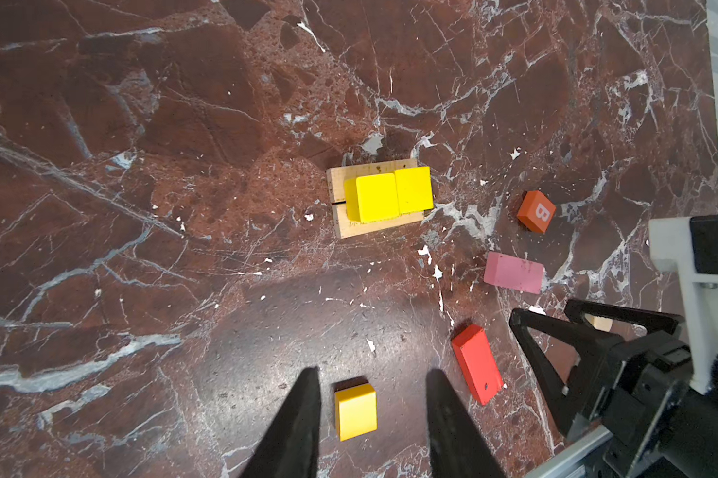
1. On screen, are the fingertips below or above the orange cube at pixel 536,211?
below
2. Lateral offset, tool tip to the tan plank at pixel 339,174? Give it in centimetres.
left 2.7
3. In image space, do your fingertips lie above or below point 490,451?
above
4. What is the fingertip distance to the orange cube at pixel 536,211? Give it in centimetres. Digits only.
28.8
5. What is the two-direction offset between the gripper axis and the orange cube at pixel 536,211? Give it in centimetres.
right 16.3, down 6.6
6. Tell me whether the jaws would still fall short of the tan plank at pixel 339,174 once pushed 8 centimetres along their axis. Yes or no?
yes
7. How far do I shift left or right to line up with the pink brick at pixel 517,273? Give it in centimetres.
right 14.0
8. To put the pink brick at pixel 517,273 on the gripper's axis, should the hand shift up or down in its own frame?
down
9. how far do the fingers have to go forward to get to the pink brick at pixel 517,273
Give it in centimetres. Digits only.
19.6
